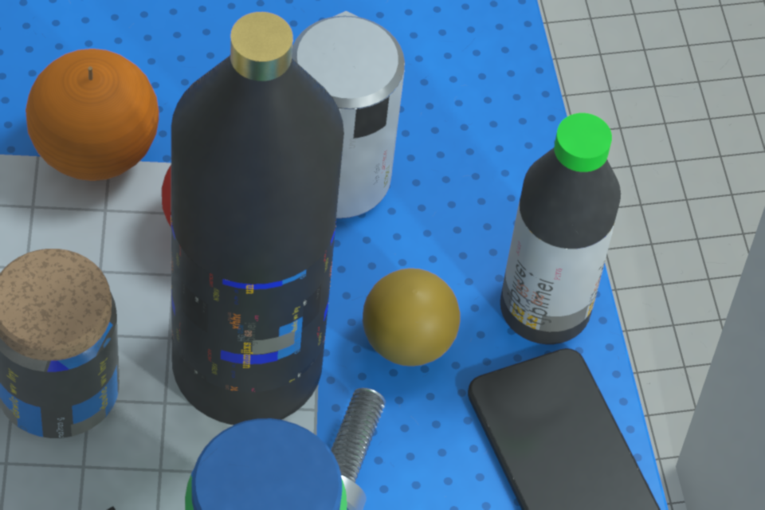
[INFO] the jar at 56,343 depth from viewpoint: 1.40 metres
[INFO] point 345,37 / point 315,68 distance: 0.03 metres
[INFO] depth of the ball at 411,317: 1.48 metres
